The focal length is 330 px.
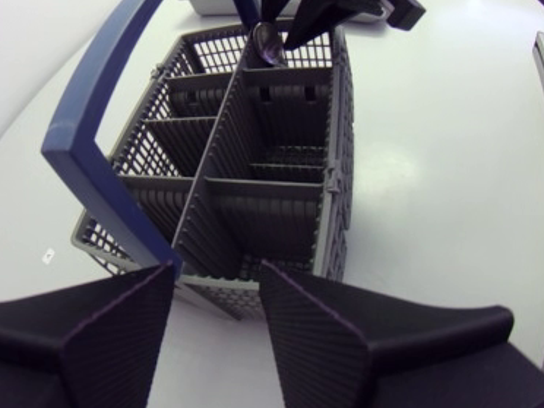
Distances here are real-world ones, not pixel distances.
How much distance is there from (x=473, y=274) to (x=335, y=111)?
0.18 metres

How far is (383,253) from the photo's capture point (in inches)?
10.27

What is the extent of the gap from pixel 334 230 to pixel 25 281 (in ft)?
1.19

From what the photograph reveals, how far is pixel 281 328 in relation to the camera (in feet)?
0.30

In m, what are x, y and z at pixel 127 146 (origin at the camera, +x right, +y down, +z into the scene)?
(-0.107, -0.043, 0.228)

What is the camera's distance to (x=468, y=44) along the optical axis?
36.7 cm

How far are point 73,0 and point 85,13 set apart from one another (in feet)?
0.16

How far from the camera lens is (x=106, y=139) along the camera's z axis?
1.329 ft

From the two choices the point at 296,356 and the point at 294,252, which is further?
the point at 294,252

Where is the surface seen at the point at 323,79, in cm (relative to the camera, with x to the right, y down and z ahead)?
(4.0, -9.0, 22.9)

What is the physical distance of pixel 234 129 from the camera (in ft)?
0.75

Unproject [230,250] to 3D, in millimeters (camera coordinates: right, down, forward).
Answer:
(-29, 33, 232)

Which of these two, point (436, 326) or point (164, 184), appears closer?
point (436, 326)

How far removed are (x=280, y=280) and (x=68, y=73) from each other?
68.4 cm

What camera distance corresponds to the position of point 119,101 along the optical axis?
44.4cm

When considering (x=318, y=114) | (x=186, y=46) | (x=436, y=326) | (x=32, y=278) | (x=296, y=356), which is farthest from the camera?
(x=32, y=278)

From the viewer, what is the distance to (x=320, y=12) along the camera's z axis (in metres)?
0.19

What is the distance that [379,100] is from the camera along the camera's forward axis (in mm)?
344

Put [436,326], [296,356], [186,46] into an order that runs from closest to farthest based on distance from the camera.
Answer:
[436,326] → [296,356] → [186,46]

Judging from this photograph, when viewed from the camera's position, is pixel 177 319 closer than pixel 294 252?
No

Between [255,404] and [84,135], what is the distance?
22.0cm

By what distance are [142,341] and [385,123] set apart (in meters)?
0.32

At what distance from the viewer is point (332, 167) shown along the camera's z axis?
0.17m
